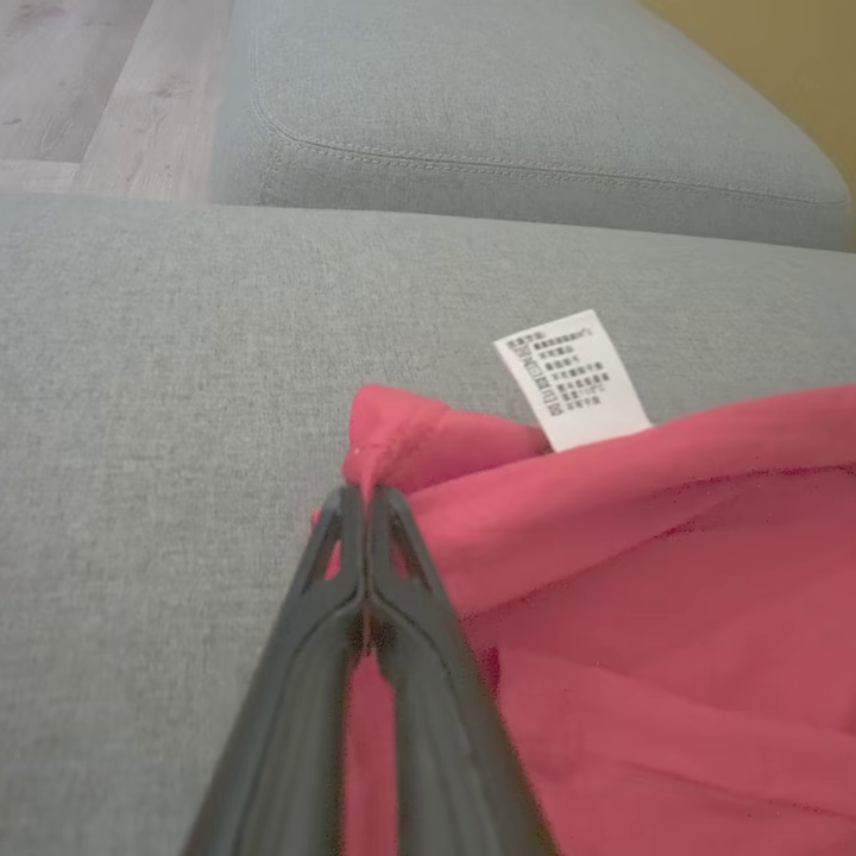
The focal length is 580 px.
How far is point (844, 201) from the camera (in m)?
0.49
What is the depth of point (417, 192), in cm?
41.2
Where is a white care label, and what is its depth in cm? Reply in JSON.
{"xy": [561, 360], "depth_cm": 13.2}
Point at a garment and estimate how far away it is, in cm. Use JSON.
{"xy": [788, 586], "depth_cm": 15.2}
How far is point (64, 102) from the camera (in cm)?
110.4
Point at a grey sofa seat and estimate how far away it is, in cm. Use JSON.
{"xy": [540, 111], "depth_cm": 43.9}
